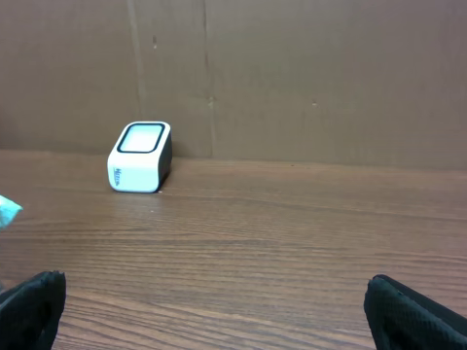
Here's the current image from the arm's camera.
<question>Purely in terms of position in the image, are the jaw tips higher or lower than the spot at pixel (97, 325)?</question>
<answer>Higher</answer>
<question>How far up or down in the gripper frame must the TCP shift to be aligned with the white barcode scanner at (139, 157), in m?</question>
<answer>Down 0.117 meters</answer>
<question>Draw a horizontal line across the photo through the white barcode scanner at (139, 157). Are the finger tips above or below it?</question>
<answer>Below</answer>
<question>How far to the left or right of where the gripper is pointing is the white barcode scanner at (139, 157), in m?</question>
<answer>Left 0.127 meters</answer>
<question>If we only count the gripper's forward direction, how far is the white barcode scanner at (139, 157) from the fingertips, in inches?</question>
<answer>15.9 inches</answer>
